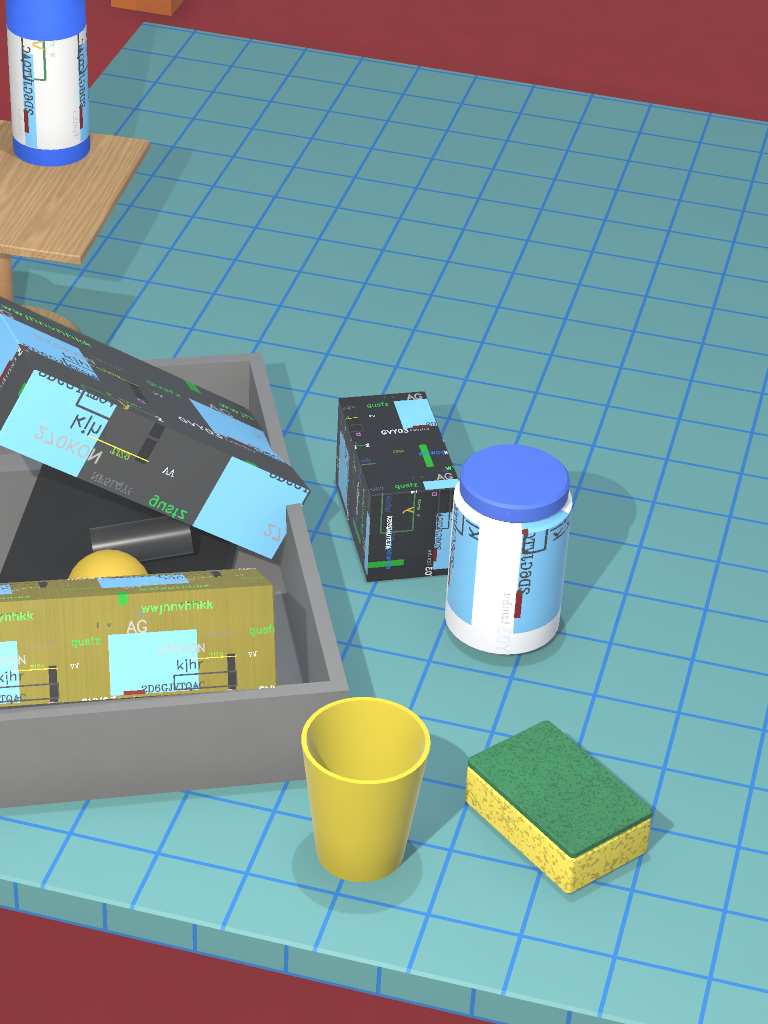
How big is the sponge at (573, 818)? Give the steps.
Real span ≈ 11.3 cm
Opposite edges: (494, 746), (622, 863)
Span in pixels = sqrt((622 - 494)^2 + (863 - 746)^2) = 173 px
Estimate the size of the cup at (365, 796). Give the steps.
Real span ≈ 11.6 cm
Opposite edges: (365, 697), (365, 881)
Span in pixels = 881 - 697 = 184 px
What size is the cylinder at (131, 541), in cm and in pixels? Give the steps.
Real span ≈ 6.9 cm
Opposite edges: (93, 548), (190, 532)
Span in pixels = sqrt((190 - 93)^2 + (548 - 532)^2) = 98 px
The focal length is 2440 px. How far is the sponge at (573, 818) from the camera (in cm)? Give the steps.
Depth = focal length * real span / span in pixels = 2440 * 11.3 / 173 = 159.4 cm
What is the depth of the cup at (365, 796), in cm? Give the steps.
Depth = focal length * real span / span in pixels = 2440 * 11.6 / 184 = 153.8 cm
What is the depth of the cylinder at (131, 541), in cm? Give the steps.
Depth = focal length * real span / span in pixels = 2440 * 6.9 / 98 = 171.8 cm
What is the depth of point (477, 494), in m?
1.653
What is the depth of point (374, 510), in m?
1.744
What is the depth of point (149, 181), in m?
2.244
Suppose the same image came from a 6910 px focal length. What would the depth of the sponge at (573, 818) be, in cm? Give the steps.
Depth = focal length * real span / span in pixels = 6910 * 11.3 / 173 = 451.3 cm
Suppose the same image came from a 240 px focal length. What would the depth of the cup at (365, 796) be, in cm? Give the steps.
Depth = focal length * real span / span in pixels = 240 * 11.6 / 184 = 15.1 cm
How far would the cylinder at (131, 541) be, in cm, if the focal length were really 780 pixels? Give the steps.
Depth = focal length * real span / span in pixels = 780 * 6.9 / 98 = 54.9 cm
